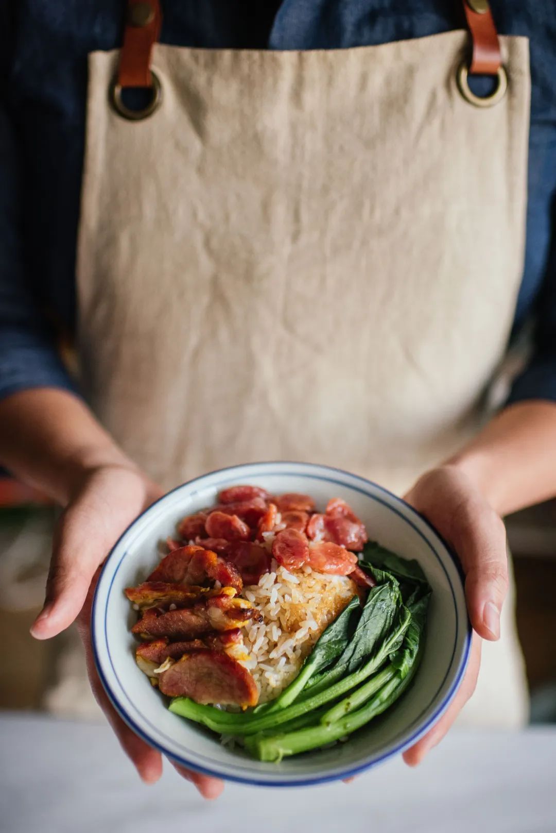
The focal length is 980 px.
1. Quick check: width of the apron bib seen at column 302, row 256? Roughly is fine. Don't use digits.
thirty-seven centimetres
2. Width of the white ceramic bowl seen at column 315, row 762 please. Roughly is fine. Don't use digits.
seventeen centimetres
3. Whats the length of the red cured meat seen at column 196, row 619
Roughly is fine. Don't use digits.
seven centimetres
